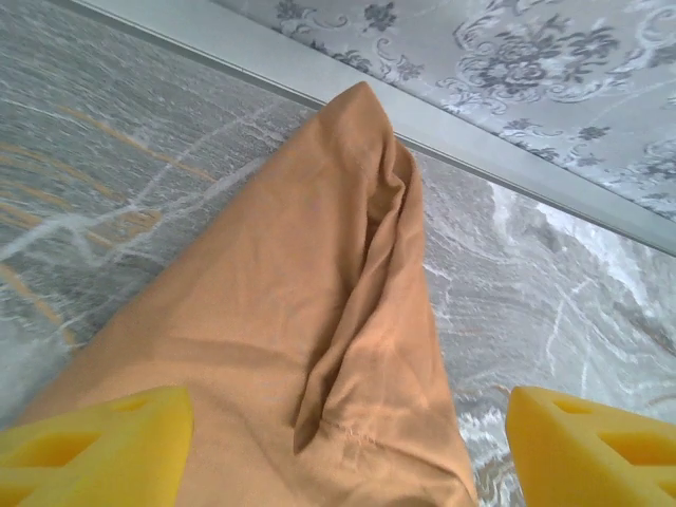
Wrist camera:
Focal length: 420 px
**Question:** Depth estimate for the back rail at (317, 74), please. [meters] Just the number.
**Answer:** 0.151

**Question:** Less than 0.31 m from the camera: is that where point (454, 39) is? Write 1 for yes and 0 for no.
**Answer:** 1

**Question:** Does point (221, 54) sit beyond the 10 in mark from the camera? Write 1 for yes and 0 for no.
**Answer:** 0

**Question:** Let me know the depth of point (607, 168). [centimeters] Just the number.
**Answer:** 21.5

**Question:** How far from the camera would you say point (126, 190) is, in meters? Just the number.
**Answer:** 0.118

